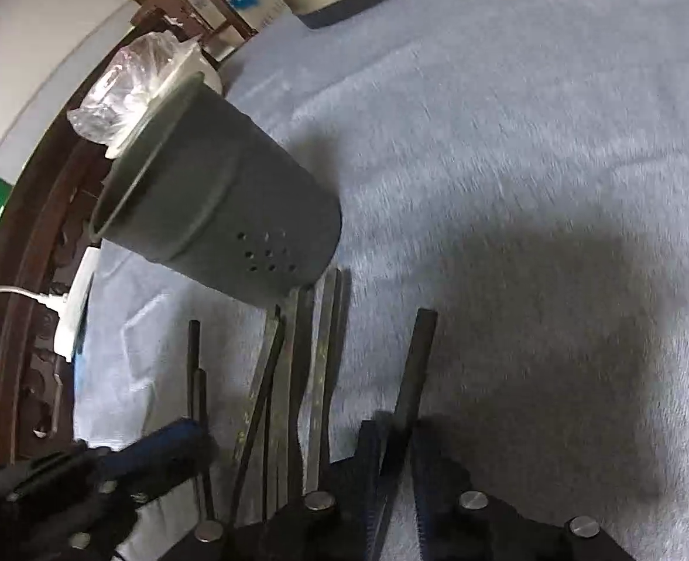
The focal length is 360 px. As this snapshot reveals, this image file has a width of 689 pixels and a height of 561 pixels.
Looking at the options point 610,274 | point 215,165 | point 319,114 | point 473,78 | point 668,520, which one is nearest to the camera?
point 668,520

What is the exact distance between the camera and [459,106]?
0.175m

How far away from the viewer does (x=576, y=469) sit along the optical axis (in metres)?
0.086

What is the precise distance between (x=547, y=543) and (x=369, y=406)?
90 millimetres

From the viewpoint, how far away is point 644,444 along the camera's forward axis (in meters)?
0.075

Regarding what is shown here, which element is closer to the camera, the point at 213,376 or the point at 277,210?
the point at 277,210

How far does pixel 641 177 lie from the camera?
10.6 centimetres

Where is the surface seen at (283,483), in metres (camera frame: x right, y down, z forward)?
(-0.030, 0.088, 0.140)

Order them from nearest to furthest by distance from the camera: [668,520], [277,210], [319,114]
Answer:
1. [668,520]
2. [277,210]
3. [319,114]

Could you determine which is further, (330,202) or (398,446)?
(330,202)

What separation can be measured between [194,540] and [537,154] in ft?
0.600

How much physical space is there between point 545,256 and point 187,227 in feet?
0.442

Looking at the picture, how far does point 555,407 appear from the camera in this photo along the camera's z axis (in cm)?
9.8

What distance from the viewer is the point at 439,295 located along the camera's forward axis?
0.455 feet

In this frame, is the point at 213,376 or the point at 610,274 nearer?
the point at 610,274

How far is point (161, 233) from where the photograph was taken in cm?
12.4

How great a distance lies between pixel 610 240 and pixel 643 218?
1.8 cm

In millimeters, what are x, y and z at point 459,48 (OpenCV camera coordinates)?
(70, -160, 198)

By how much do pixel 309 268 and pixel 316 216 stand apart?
25mm

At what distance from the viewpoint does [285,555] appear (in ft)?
0.181

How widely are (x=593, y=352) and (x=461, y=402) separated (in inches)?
1.99

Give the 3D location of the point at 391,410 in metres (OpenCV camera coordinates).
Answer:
(0.017, 0.049, 0.130)

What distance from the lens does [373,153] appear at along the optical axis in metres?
0.194
